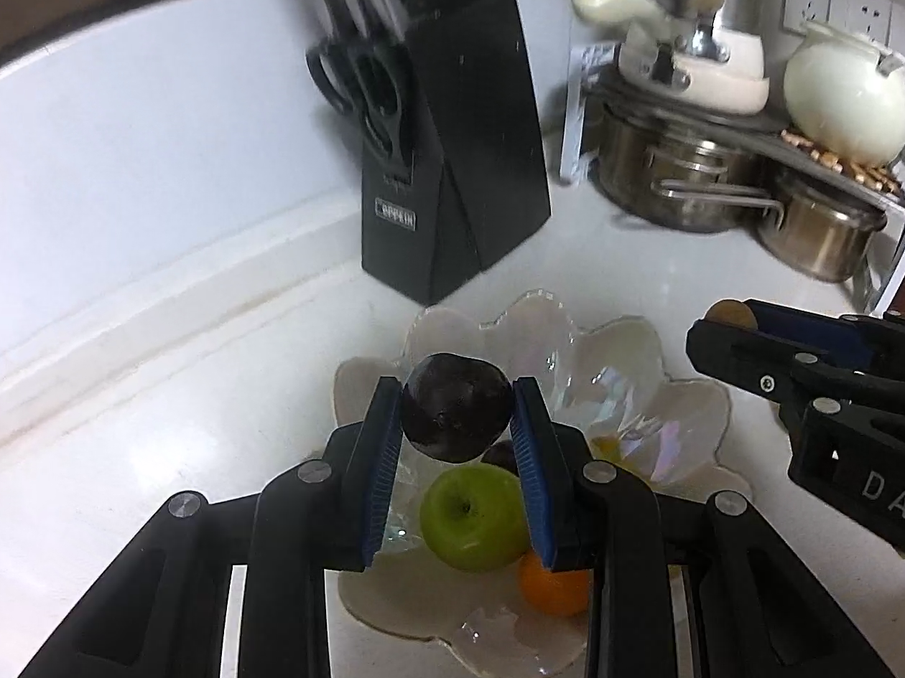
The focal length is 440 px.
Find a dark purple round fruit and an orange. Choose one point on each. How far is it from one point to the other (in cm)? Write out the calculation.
Dark purple round fruit: pixel (457, 417), depth ≈ 10.6 cm
Orange: pixel (550, 587), depth ≈ 13.8 cm
Offset in the image plane ≈ 9.4 cm
Depth offset = 13.8 - 10.6 = 3.2 cm
Straight-line distance = √(offset in the image plane² + depth offset²) = √(9.4² + 3.2²) = 9.9 cm
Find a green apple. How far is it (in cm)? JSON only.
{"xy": [476, 516], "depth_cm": 16.0}
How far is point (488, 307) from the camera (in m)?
0.340
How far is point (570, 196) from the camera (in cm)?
48.6
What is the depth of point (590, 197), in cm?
48.5
